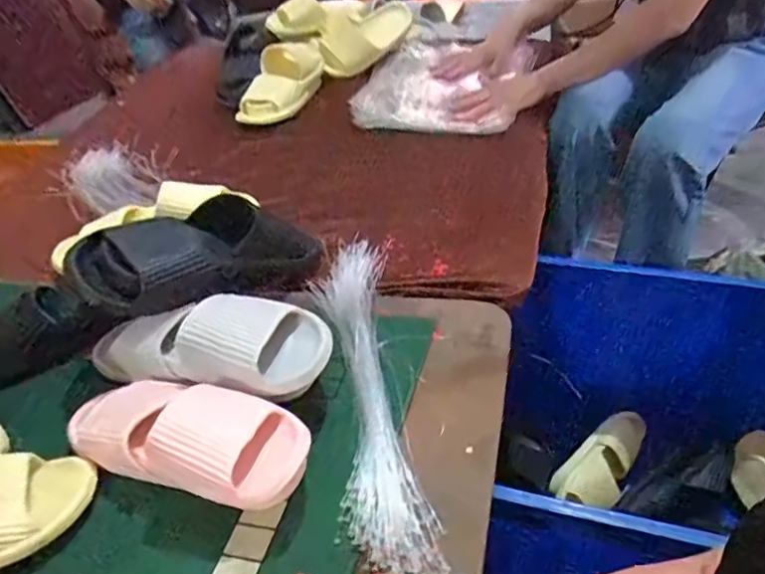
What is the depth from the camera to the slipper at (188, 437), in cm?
54.9
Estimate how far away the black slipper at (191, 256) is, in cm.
67.1
